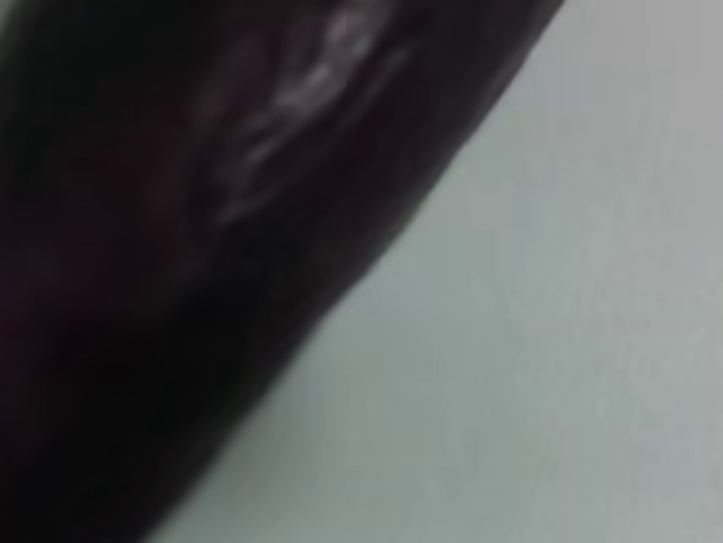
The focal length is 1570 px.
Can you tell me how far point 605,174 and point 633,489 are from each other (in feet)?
0.117

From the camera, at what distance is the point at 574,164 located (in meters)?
0.178

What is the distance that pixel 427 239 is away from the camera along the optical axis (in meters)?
0.175

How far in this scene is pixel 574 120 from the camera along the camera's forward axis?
177 millimetres

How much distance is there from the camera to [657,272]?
0.181 m

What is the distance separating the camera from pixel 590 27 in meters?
0.177

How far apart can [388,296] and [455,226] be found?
0.011m

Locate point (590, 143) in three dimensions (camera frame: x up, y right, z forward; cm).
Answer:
(1.4, 2.5, 17.8)

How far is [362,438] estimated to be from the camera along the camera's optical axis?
17.5 centimetres

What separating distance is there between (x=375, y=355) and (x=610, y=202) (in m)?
0.031

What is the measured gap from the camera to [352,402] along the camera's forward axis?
17.4 centimetres

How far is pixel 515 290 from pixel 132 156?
6.9cm

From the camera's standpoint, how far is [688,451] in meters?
0.183

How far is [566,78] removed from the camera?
17.7cm

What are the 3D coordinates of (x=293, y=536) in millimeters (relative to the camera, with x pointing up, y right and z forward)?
(-29, -7, 174)

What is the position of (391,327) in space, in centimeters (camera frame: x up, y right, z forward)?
(-0.6, 0.3, 17.5)

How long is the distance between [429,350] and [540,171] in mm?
23
